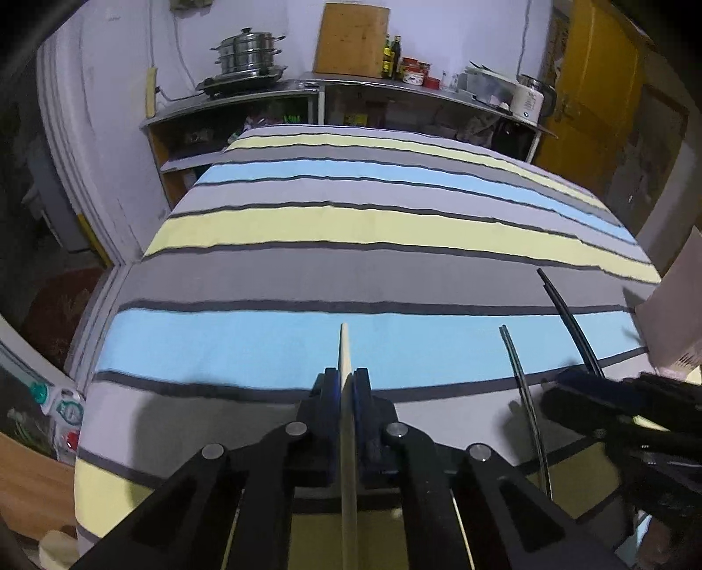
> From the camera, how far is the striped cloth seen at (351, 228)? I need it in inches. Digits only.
7.7
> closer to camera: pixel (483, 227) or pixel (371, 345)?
pixel (371, 345)
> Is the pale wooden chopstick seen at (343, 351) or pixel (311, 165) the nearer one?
pale wooden chopstick seen at (343, 351)
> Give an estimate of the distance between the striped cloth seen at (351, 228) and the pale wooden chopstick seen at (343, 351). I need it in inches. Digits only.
4.1
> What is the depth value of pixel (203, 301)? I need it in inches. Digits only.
5.8
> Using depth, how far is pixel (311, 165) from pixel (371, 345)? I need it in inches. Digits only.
8.6
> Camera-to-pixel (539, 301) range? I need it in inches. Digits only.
6.6
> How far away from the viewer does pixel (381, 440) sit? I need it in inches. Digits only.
3.0
